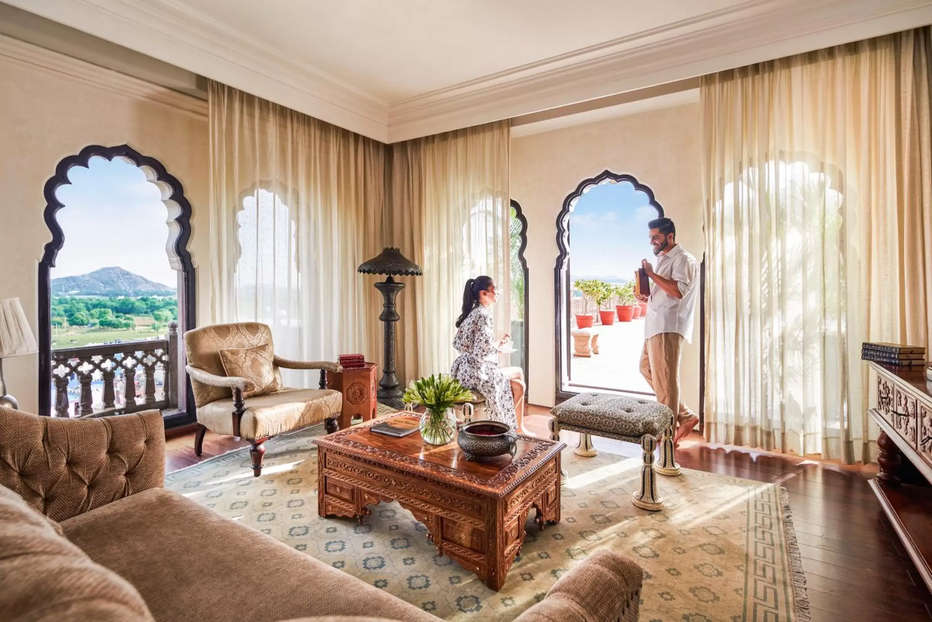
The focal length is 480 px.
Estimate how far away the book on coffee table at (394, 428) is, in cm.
265.6
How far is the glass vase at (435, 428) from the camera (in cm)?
238.7
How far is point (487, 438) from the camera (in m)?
2.16
